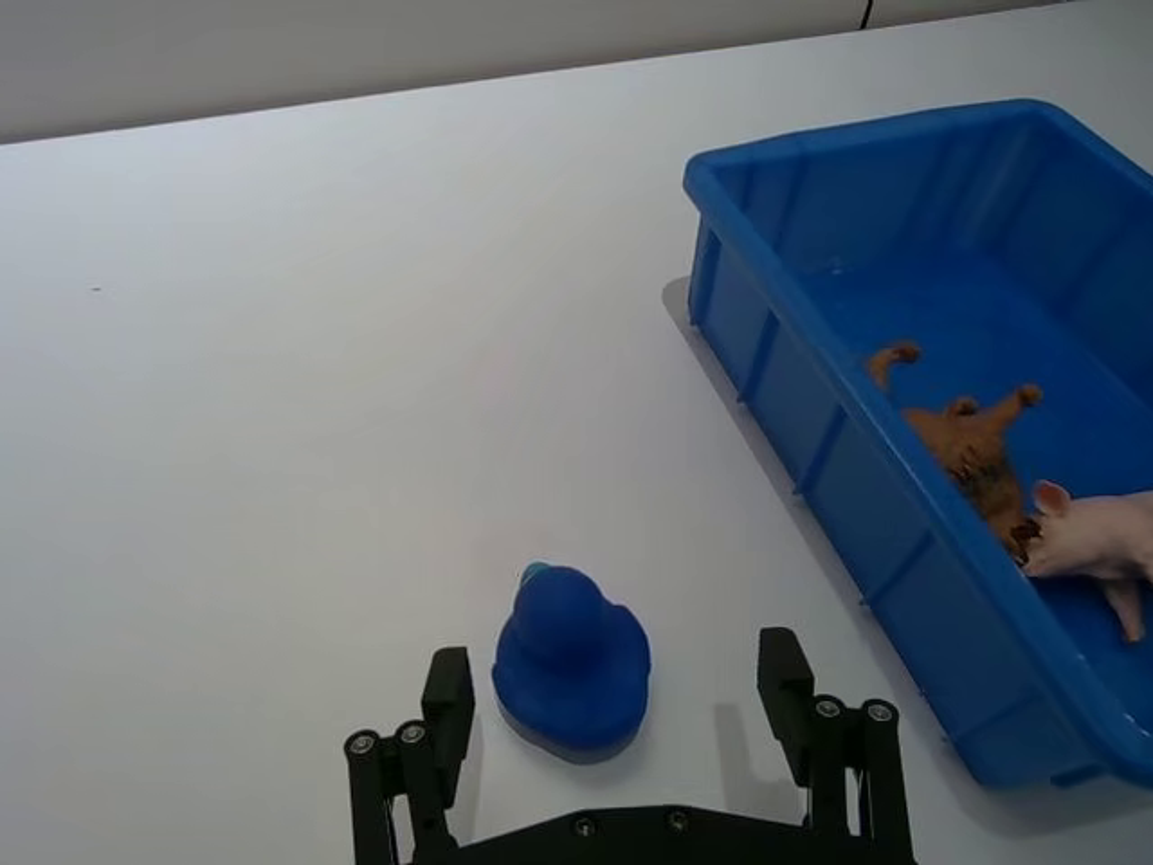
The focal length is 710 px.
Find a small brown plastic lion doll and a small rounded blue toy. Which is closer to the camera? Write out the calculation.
Small brown plastic lion doll: pixel (962, 433), depth ≈ 24.0 cm
Small rounded blue toy: pixel (573, 662), depth ≈ 19.1 cm
Compare the depths: 19.1 < 24.0
Answer: small rounded blue toy
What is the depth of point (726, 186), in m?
0.267
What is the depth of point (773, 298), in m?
0.225
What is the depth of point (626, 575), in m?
0.240
